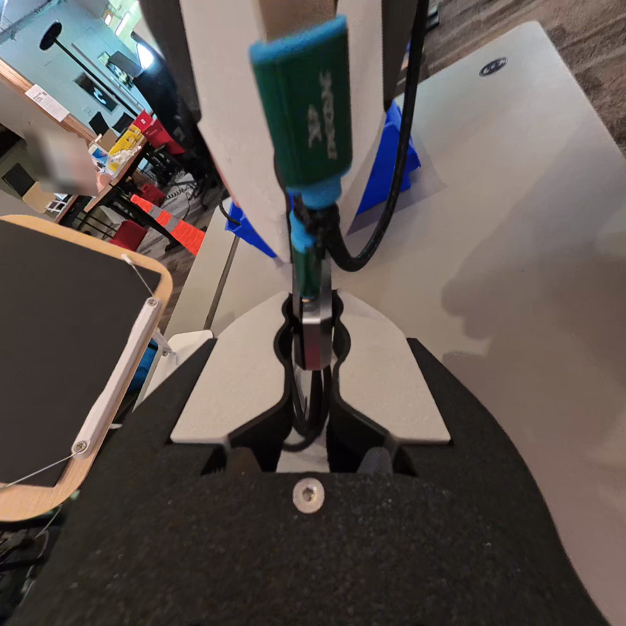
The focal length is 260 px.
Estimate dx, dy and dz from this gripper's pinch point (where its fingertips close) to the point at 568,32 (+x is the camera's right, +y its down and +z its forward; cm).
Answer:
(118.8, -129.7, 107.9)

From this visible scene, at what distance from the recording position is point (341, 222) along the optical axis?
0.335 ft

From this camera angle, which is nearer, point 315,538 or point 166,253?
point 315,538

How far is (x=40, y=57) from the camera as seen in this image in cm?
427.5

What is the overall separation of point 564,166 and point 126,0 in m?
7.701

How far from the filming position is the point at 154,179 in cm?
479.7

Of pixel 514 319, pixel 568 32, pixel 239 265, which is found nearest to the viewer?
pixel 514 319

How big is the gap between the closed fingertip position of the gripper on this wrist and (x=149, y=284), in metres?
0.359

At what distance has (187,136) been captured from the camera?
227.5cm

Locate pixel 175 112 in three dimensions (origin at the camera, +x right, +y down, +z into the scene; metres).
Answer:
(-1.182, -1.723, 2.259)

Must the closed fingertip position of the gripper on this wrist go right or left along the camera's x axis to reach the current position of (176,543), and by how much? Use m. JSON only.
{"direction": "left", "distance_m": 0.021}

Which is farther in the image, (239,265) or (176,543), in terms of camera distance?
(239,265)

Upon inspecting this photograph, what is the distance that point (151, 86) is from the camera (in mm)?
2030

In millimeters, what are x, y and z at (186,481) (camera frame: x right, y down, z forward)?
(-26, 35, 54)

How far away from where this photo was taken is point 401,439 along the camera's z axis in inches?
2.44

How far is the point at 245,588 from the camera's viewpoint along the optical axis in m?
0.039

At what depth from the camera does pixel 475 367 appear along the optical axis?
235mm

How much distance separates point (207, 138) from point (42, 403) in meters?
0.389

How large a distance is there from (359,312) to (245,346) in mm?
47

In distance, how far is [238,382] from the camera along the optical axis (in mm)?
77

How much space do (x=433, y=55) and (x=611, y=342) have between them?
7.918ft

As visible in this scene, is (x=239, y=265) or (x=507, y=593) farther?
(x=239, y=265)

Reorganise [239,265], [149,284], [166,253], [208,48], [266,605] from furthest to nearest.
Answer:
[166,253], [239,265], [149,284], [208,48], [266,605]

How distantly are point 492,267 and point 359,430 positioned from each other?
0.272 metres

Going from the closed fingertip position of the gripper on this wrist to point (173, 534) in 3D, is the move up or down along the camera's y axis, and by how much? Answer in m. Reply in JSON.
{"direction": "down", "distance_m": 0.047}

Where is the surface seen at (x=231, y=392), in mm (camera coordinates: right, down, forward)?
(-23, 22, 74)

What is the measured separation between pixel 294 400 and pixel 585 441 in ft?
0.783
